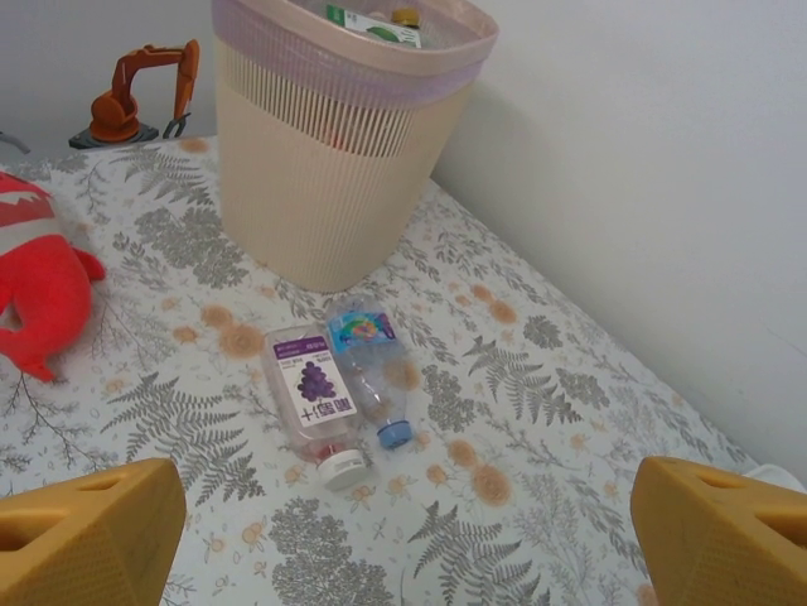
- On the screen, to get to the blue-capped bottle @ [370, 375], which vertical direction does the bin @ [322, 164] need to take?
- down
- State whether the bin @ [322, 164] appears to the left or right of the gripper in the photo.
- left
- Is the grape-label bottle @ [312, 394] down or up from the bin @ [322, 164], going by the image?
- down
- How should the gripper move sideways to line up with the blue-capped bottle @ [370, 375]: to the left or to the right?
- left
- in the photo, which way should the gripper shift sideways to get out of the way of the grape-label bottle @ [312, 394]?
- right
